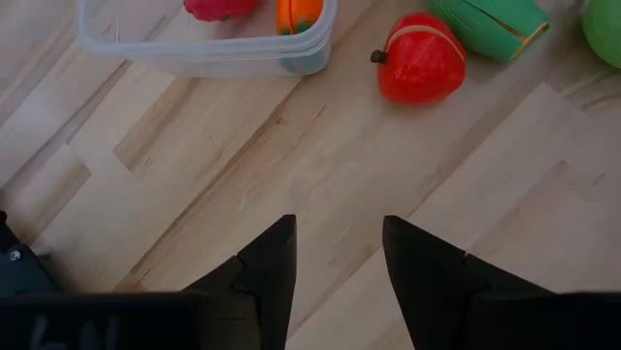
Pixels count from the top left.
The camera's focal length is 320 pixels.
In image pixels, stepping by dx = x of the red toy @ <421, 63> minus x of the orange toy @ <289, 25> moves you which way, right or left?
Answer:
right
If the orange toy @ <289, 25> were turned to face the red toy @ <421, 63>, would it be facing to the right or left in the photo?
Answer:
right
